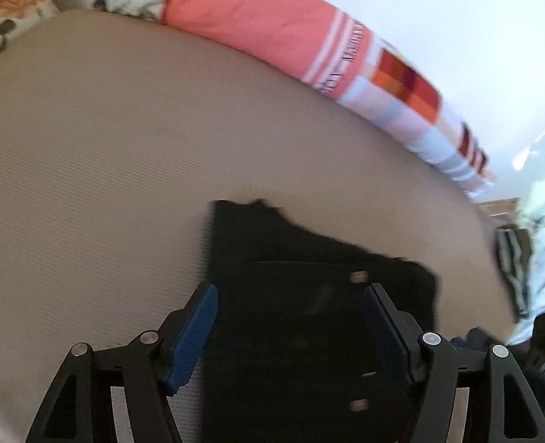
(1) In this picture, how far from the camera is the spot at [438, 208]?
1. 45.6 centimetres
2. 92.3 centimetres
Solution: 1. 45.6 centimetres
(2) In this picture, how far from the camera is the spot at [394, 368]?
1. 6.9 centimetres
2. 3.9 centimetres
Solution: 1. 6.9 centimetres
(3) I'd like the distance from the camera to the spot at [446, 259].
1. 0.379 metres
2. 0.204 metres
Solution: 1. 0.379 metres
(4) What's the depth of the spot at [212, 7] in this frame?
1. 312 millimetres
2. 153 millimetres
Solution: 1. 312 millimetres
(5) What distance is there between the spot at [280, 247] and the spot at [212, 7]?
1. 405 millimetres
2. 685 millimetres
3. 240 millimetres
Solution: 1. 405 millimetres
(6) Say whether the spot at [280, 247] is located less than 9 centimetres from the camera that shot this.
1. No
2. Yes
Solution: 1. No
